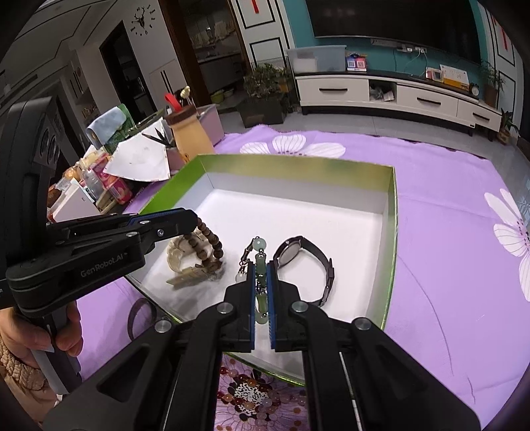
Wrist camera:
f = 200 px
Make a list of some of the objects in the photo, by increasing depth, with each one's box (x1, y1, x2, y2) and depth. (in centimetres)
1. black wristwatch: [273, 236, 335, 307]; 20.0 cm
2. green and white box: [128, 154, 398, 384]; 24.4 cm
3. tan plastic bottle: [165, 105, 215, 162]; 35.0 cm
4. clear plastic storage box: [288, 45, 346, 74]; 121.2 cm
5. potted plant: [237, 63, 286, 128]; 152.5 cm

